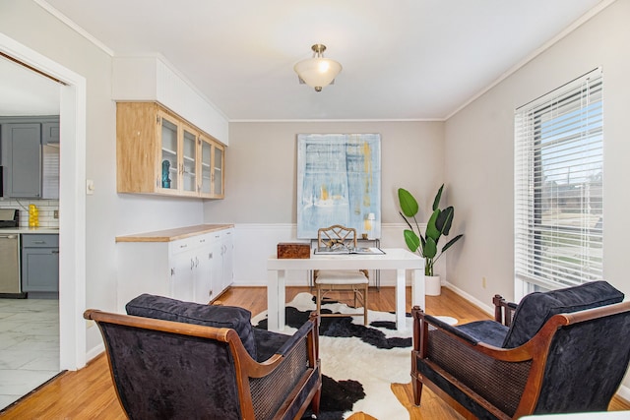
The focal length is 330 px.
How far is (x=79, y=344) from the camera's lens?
240 cm

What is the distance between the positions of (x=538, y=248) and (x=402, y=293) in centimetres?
125

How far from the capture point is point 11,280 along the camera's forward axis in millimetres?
4133

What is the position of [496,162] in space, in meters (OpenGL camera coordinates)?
(1.90, 0.49, -3.42)

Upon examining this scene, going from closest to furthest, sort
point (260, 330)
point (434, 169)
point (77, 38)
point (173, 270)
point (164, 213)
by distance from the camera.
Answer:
point (260, 330) → point (77, 38) → point (173, 270) → point (164, 213) → point (434, 169)

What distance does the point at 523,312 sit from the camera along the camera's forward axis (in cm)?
134

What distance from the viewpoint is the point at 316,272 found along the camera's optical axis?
3449 millimetres

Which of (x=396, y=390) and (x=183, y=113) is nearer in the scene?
(x=396, y=390)

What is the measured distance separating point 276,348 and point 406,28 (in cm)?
233

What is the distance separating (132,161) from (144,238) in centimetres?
69

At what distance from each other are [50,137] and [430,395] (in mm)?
5326

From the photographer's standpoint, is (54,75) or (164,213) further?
(164,213)

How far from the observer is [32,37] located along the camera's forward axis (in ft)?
6.69

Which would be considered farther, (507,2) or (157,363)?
(507,2)

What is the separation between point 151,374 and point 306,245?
70.4 inches

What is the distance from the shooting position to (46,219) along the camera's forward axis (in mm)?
4574

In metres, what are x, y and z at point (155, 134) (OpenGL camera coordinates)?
(-1.42, 0.68, -2.92)

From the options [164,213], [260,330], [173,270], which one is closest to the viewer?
[260,330]

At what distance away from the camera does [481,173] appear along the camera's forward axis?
147 inches

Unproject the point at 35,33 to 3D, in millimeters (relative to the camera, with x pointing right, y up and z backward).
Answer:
(-1754, 1107, -2059)

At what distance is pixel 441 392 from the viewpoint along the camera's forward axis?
173 centimetres

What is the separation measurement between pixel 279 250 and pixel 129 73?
6.52 ft

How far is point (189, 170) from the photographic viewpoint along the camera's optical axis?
3762mm
